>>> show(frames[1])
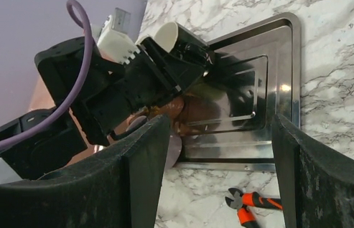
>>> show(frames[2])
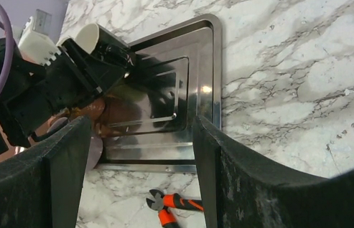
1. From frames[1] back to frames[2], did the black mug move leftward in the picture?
yes
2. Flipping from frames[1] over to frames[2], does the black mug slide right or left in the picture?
left
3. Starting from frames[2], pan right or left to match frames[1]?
left
